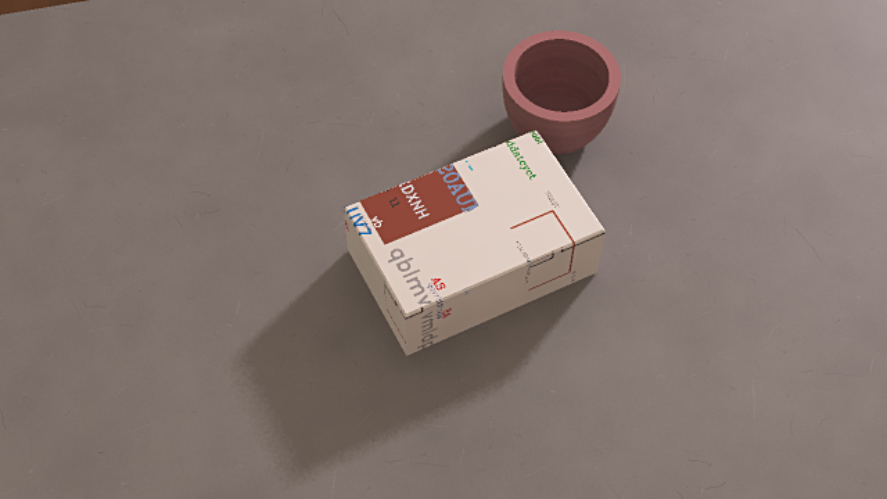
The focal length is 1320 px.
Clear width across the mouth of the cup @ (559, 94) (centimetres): 4.1 centimeters
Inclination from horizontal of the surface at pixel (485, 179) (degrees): 0°
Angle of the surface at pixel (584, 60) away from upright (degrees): 4°
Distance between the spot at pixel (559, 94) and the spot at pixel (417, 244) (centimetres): 11.9 centimeters
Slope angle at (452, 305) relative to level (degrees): 90°
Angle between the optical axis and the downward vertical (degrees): 33°
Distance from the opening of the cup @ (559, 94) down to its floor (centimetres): 2.9 centimeters
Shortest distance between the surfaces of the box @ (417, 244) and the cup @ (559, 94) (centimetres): 0.4 centimeters
